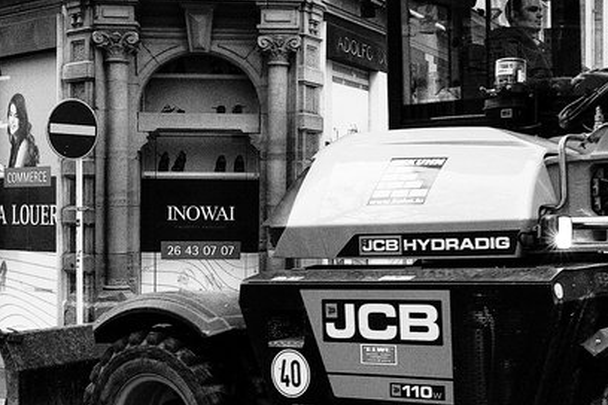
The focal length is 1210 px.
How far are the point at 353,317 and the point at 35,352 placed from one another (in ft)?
7.89

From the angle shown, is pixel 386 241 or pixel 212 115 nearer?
pixel 386 241

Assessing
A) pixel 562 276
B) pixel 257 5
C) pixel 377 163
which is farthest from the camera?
pixel 257 5

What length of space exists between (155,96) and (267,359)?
9.15 metres

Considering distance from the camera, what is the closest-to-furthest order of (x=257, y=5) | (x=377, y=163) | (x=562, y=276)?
(x=562, y=276), (x=377, y=163), (x=257, y=5)

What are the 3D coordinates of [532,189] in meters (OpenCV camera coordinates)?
(0.95, -0.05, 5.00)

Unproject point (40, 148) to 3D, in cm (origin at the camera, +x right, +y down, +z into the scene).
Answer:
(-318, -66, 1484)

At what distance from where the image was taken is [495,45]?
19.0ft

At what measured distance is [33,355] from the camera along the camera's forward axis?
6.76m

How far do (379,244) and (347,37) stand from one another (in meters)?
9.93

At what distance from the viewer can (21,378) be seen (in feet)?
21.8

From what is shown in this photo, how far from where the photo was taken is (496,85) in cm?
578

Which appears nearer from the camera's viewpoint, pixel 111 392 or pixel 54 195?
pixel 111 392

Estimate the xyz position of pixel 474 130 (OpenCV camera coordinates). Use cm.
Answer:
(77, -33, 545)

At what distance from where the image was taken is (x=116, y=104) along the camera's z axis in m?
13.8

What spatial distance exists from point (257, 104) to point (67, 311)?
324 cm

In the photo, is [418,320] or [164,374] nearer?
[418,320]

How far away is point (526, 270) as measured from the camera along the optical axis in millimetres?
4752

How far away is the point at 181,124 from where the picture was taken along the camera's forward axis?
14.0m

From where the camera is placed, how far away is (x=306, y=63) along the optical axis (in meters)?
13.9

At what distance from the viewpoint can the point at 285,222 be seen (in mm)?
5704

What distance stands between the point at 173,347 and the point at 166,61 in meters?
8.57

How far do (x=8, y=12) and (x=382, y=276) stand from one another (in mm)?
11166
